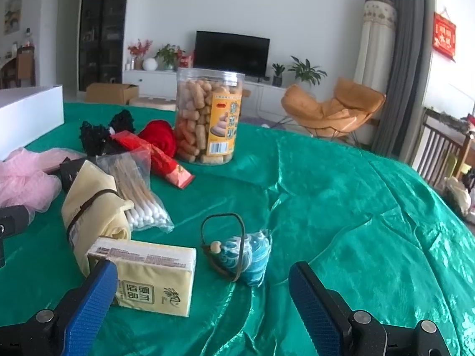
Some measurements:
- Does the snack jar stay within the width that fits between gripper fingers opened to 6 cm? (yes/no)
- No.
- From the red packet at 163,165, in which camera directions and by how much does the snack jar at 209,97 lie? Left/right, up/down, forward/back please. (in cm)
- 6.4 cm to the right / 10.1 cm up / 1.0 cm forward.
